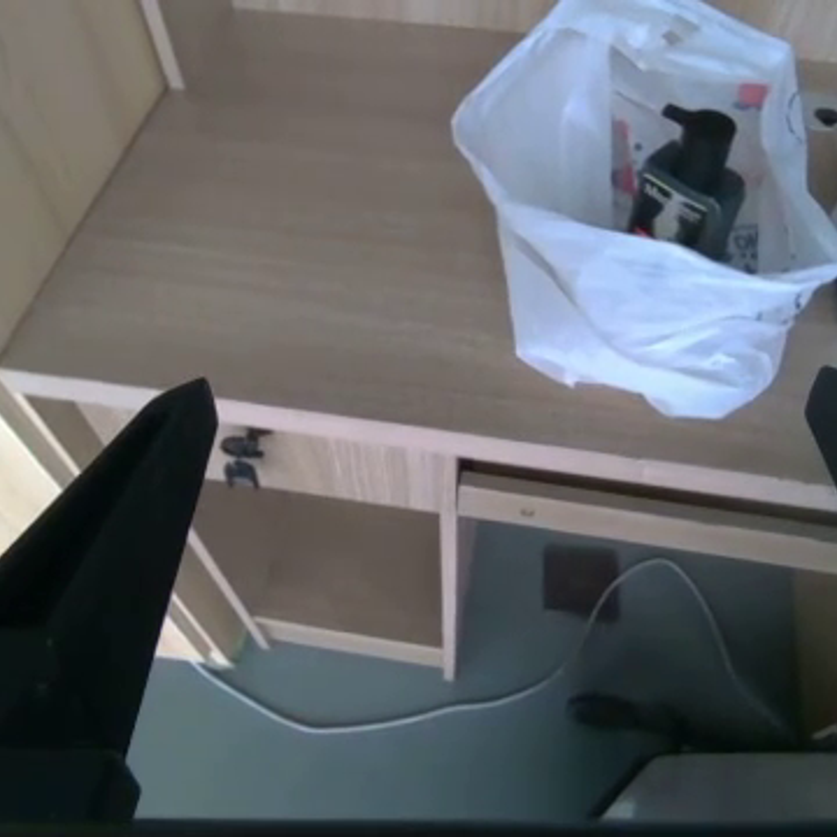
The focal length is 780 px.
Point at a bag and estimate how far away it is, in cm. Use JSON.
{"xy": [647, 303], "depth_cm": 44.5}
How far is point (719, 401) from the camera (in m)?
0.45
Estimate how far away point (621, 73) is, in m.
0.61
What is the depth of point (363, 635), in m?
1.01
